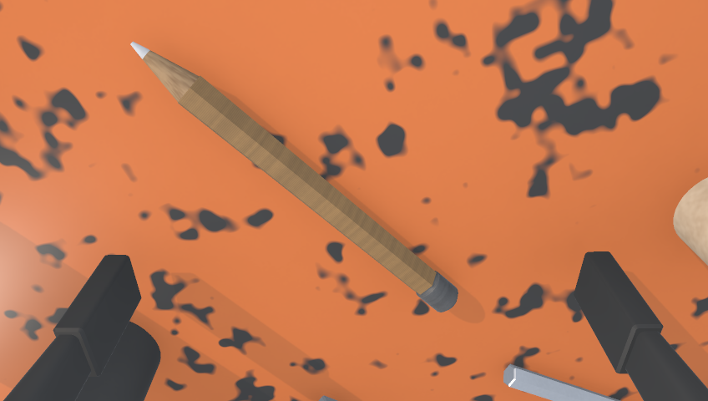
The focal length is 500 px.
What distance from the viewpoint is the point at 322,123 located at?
0.329 ft

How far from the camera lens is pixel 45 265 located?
117 millimetres

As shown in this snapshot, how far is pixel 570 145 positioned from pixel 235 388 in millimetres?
106

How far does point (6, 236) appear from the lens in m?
0.113

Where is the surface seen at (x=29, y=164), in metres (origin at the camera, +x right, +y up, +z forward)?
(-0.067, 0.008, 0.104)

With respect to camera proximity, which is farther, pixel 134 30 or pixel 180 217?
pixel 180 217

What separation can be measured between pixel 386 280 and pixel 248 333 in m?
0.039

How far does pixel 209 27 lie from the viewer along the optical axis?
0.091 meters

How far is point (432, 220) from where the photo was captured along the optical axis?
0.112 meters

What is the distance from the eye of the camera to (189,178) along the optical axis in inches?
4.18

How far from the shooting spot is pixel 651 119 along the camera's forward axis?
0.329 feet

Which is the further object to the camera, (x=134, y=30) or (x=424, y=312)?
(x=424, y=312)

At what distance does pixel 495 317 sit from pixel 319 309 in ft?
0.145

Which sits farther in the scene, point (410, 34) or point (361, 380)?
point (361, 380)

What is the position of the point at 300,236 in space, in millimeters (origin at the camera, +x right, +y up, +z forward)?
(-12, -8, 114)

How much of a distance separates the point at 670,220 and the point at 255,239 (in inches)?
3.64

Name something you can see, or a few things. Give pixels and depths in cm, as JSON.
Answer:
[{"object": "hex key", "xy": [548, 386], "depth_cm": 13.3}, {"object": "pencil", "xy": [299, 179], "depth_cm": 9.9}]

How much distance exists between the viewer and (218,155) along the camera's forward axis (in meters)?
0.104
